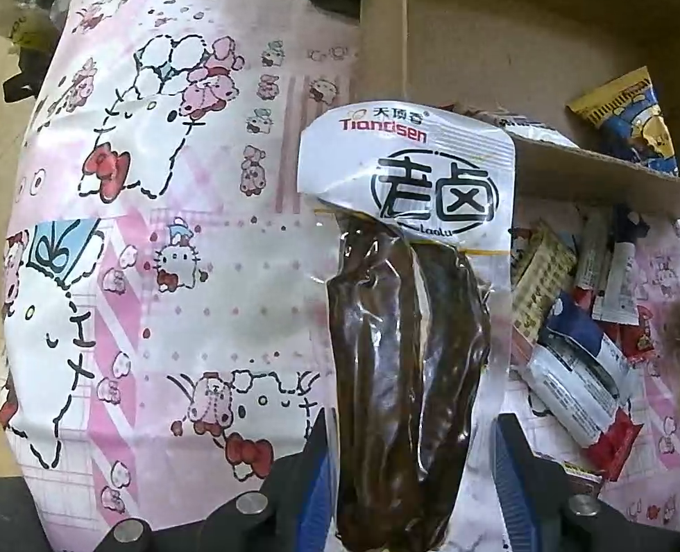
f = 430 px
Seen from the camera, the spot at [651, 453] lies at a depth of 8.1 inches.
The spot at [529, 35] and the spot at [565, 254] are 7.1 inches apart.
Of the spot at [199, 384] and the spot at [565, 254], the camera is farther from the spot at [565, 254].
The estimated distance from the spot at [199, 384] to the spot at [200, 245] is 2.8 inches.
Looking through the camera, the spot at [529, 35] is about 10.8 inches away.
A string stretched from the spot at [651, 453] to the spot at [545, 399] would measure 3.9 inches.
Relative to the camera, the spot at [545, 399] sits at a depth of 8.2 inches.
